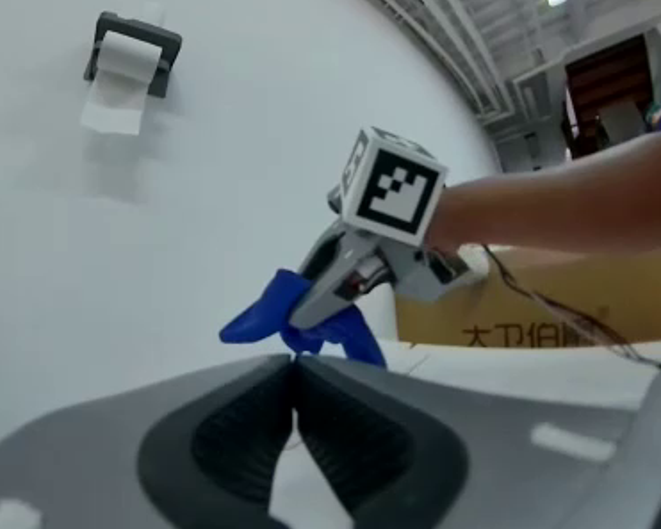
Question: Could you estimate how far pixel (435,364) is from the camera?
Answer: about 38.8 cm

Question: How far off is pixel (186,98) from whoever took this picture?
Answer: about 44.9 cm

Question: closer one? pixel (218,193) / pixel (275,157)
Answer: pixel (218,193)

